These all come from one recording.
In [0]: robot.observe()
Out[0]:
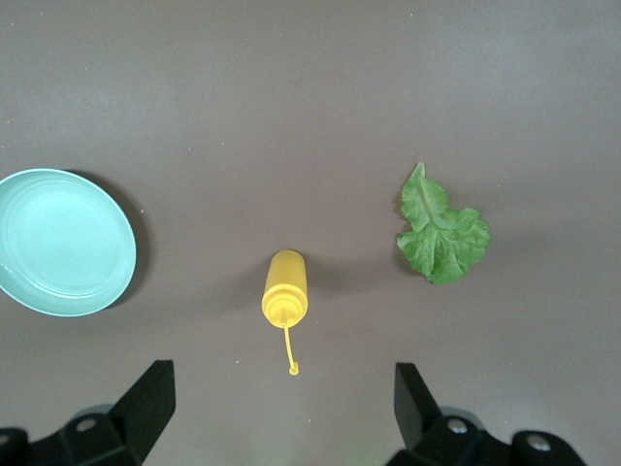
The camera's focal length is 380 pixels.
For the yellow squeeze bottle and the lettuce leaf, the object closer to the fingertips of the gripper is the yellow squeeze bottle.
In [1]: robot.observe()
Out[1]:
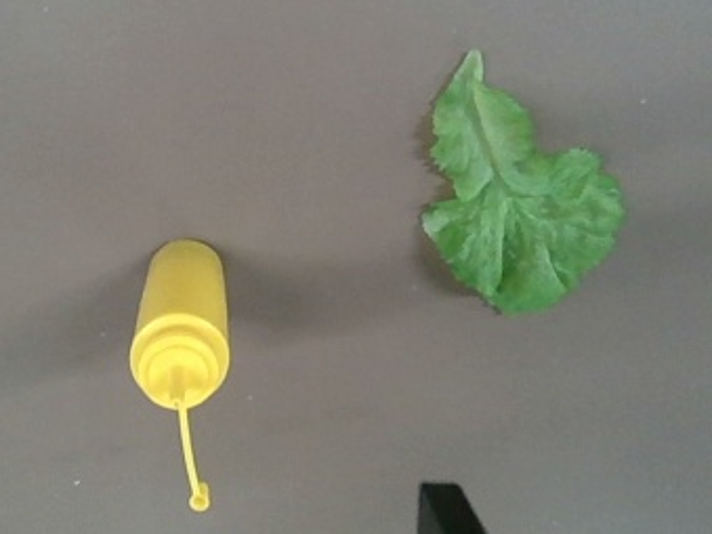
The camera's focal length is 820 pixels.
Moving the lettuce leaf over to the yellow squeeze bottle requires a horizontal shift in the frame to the left.
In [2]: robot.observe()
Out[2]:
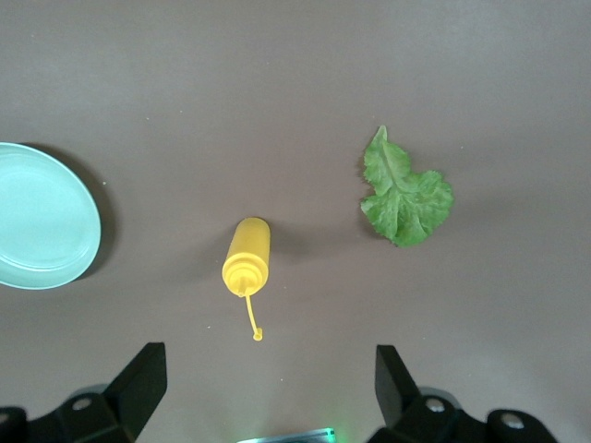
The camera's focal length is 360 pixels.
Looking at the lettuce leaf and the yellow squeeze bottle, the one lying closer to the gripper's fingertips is the yellow squeeze bottle.
